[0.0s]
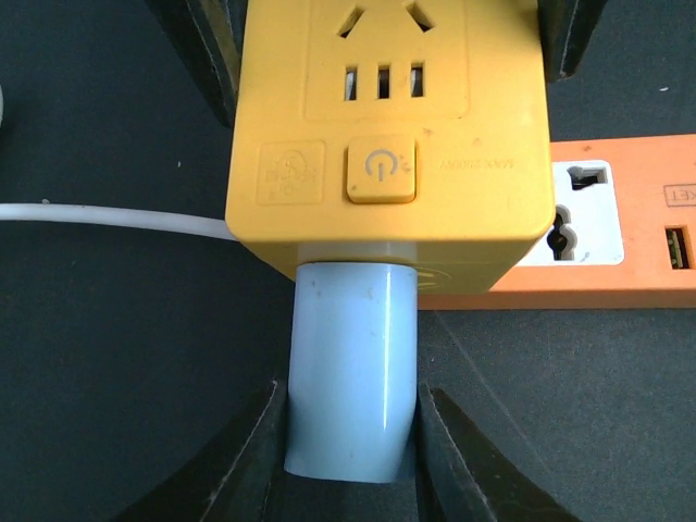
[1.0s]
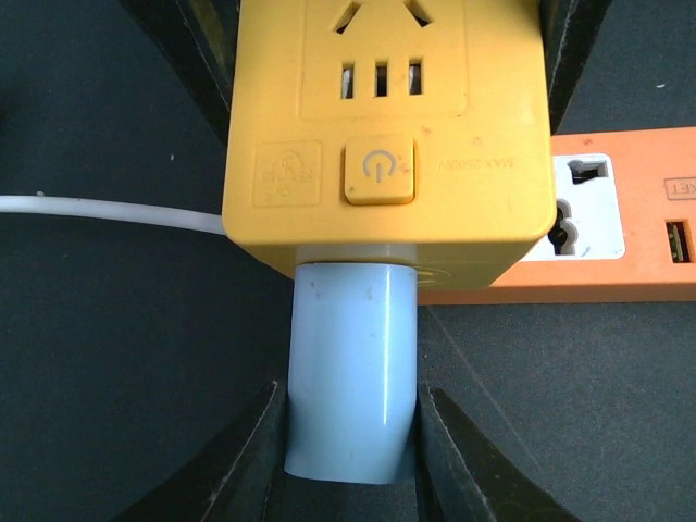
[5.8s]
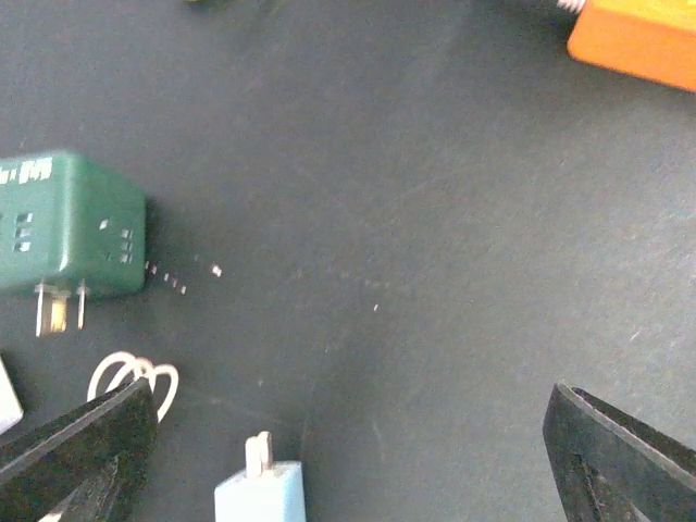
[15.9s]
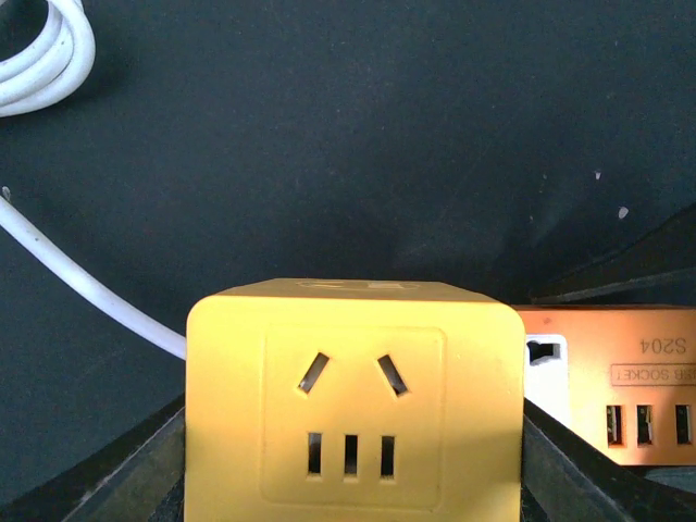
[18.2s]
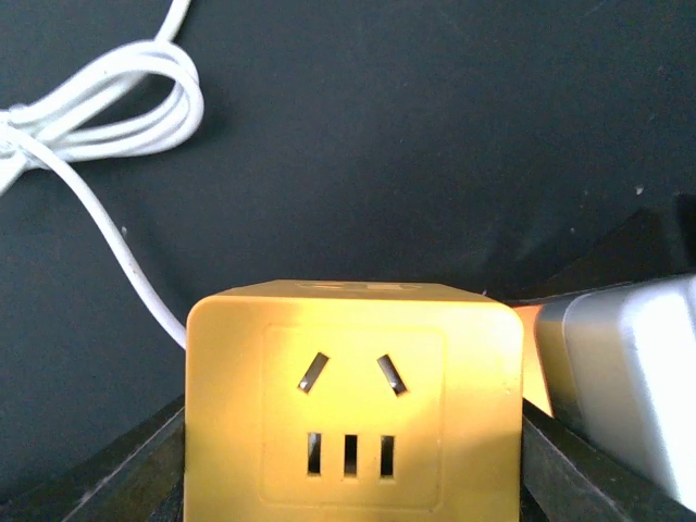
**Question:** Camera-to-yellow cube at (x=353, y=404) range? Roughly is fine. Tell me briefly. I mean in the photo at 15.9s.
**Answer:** Looks like 0.07 meters.

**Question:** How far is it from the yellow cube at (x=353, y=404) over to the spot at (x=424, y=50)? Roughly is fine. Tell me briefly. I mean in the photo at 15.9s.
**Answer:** ~0.14 meters

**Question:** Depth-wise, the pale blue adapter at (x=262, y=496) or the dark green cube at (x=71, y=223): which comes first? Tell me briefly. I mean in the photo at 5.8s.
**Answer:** Should be the pale blue adapter.

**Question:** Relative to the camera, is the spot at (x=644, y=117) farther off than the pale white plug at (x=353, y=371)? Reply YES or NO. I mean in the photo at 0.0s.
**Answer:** YES

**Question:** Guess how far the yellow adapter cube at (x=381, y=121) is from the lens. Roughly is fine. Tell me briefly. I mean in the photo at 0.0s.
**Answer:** Maybe 0.08 meters.

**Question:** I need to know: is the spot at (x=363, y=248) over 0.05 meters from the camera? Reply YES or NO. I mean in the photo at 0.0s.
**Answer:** YES

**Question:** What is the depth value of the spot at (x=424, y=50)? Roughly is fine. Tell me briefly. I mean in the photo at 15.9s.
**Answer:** I'd estimate 0.16 meters.

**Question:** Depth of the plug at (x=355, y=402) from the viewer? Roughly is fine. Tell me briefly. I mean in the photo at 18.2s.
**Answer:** 0.07 meters or so.

